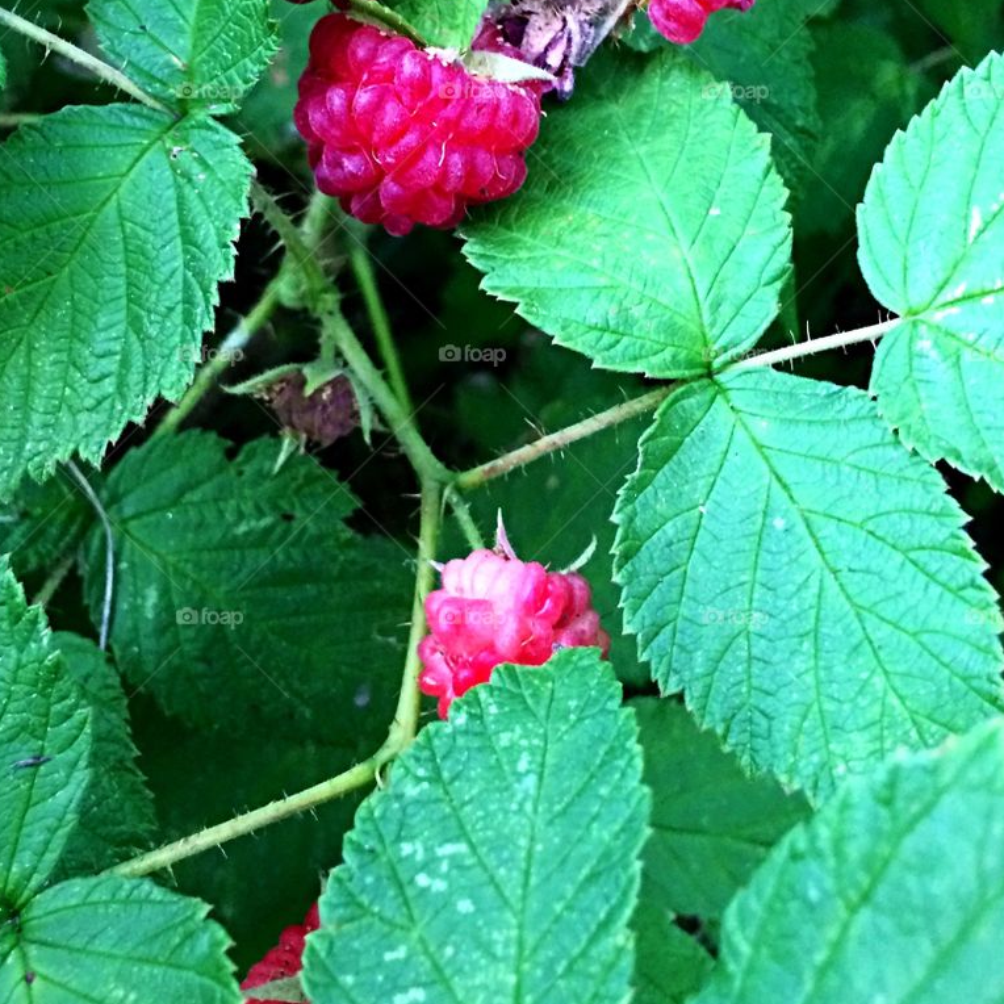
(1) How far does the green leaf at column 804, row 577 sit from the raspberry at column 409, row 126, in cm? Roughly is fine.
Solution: Straight line: 5 cm.
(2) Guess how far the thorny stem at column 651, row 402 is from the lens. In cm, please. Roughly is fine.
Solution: Somewhere near 19 cm.
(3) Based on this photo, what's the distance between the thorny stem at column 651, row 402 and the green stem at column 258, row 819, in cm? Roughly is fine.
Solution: I get 5 cm.
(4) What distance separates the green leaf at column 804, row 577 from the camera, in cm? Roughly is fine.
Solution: The camera is 18 cm from the green leaf at column 804, row 577.
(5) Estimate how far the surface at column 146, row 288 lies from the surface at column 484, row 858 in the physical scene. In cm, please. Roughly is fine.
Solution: Roughly 6 cm in a straight line.
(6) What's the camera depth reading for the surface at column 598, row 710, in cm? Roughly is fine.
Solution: Approximately 17 cm.
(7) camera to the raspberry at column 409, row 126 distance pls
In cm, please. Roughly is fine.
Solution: Maybe 18 cm.
